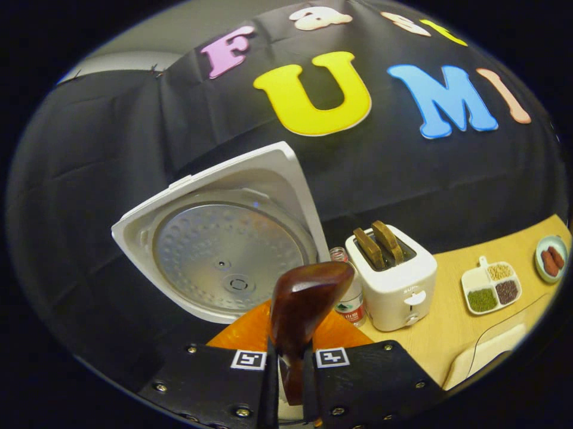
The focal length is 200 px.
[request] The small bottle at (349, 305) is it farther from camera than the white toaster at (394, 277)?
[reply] Yep.
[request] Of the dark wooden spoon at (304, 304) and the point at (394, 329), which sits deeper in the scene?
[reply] The point at (394, 329).
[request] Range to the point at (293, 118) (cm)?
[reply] 48.5 cm.
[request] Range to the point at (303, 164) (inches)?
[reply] 20.7 in.
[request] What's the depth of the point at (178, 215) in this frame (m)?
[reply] 0.156 m.
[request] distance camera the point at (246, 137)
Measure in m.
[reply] 0.551 m.
